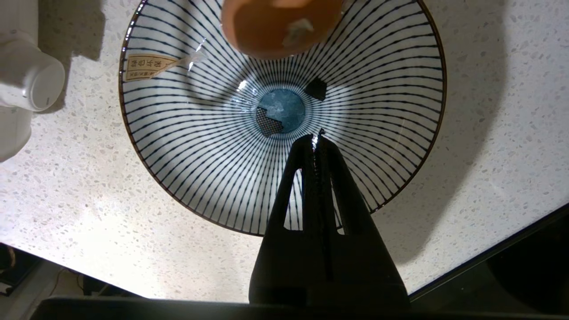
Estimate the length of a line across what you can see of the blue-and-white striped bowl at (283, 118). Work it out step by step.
Actual span: about 18.1 cm
Endpoints: (124, 118), (442, 118)
Apparent span = 442 - 124 = 318 px
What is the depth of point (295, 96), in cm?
18.4
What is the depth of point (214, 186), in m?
0.206
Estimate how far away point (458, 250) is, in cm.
26.6
